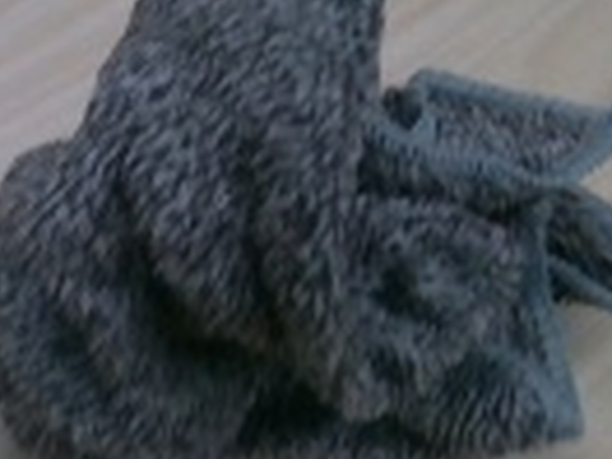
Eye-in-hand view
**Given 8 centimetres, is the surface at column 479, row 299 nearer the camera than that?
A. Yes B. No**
B

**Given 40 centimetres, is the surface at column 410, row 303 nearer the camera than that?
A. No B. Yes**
B

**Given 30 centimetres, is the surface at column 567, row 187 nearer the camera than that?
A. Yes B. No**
A

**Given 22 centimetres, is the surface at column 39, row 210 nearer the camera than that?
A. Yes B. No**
A

